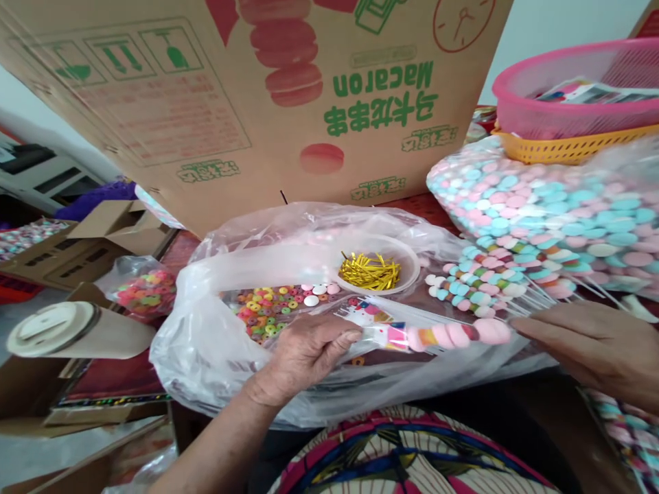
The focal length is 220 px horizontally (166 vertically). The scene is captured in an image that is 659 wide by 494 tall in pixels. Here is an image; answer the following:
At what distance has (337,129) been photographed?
16.81 inches

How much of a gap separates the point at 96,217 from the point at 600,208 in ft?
6.789

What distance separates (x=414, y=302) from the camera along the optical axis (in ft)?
1.258

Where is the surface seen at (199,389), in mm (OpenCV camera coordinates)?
(-141, 205, 238)

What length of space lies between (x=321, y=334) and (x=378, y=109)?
51.2cm

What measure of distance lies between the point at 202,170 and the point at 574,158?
67.9 centimetres

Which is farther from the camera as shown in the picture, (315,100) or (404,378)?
(315,100)

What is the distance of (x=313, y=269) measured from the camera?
441 millimetres

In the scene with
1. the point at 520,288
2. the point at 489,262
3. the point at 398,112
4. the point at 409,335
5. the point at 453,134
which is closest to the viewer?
the point at 409,335

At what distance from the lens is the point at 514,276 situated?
348 mm

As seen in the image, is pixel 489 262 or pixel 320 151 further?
pixel 320 151

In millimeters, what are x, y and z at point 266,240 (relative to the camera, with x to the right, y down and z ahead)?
(-122, -15, 428)

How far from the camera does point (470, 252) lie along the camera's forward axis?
0.394 m

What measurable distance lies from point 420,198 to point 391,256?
1.026ft

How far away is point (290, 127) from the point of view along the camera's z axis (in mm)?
404

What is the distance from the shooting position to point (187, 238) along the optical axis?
63.5cm

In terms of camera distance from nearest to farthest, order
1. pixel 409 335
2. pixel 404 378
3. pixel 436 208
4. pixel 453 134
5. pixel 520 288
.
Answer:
pixel 409 335 → pixel 404 378 → pixel 520 288 → pixel 453 134 → pixel 436 208

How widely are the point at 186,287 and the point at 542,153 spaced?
24.54 inches

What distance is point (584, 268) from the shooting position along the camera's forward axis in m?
0.310

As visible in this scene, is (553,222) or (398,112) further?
(398,112)

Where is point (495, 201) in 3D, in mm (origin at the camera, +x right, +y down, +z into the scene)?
(302, -108, 385)

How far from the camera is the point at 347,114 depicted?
1.346ft

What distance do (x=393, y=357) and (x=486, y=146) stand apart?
631 millimetres
